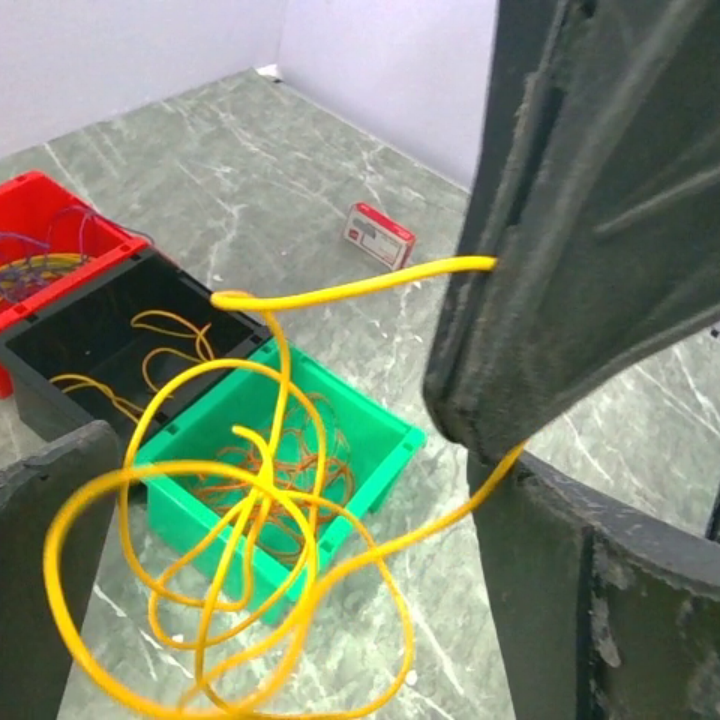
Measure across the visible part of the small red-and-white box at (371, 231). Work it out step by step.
Actual size ≈ 7.3 cm
Edges: (348, 216), (408, 255)
Size in pixels = sqrt((408 - 348)^2 + (255 - 216)^2) = 72 px
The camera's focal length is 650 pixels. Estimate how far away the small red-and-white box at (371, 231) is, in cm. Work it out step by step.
Distance from the camera = focal length * actual size / size in pixels = 650 * 7.3 / 72 = 65.9 cm
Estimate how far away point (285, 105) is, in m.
0.815
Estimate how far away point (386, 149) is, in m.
0.797
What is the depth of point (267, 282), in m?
0.593
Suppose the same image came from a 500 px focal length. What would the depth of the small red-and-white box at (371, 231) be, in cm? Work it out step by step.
Distance from the camera = focal length * actual size / size in pixels = 500 * 7.3 / 72 = 50.7 cm
